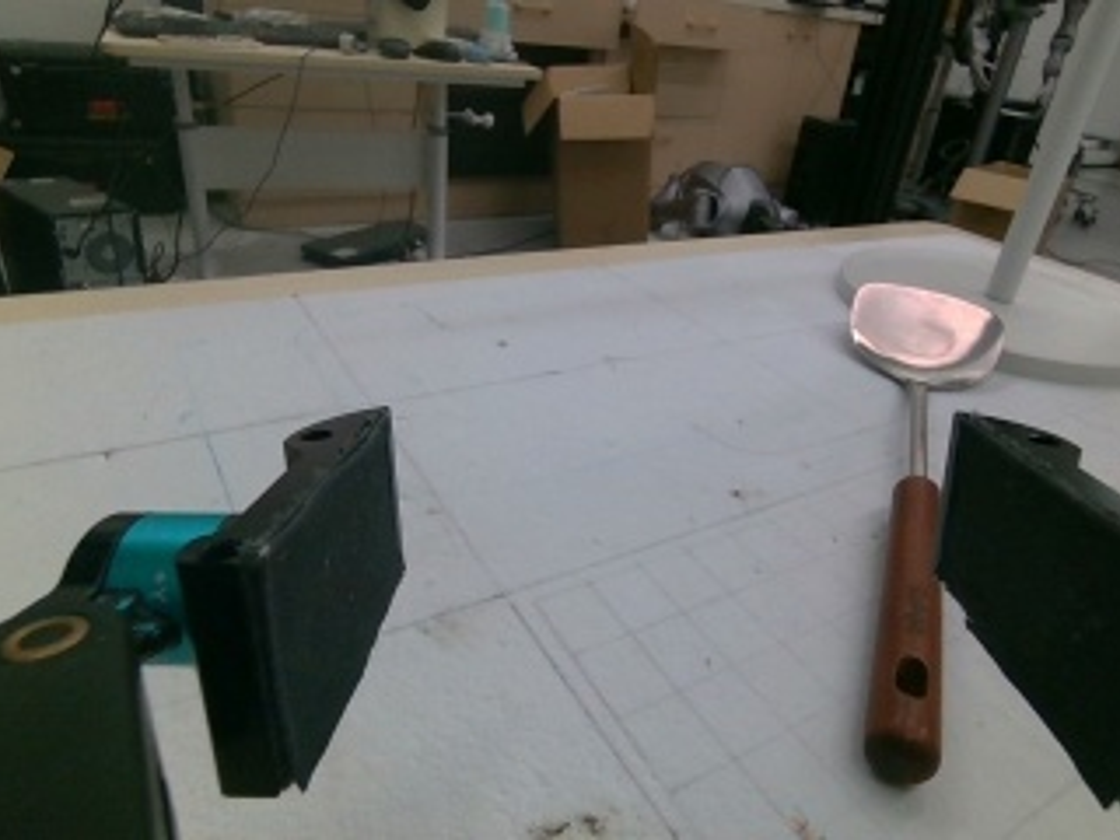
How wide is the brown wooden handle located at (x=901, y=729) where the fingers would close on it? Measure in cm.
1.7 centimeters
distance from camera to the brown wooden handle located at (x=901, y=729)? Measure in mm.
189 millimeters
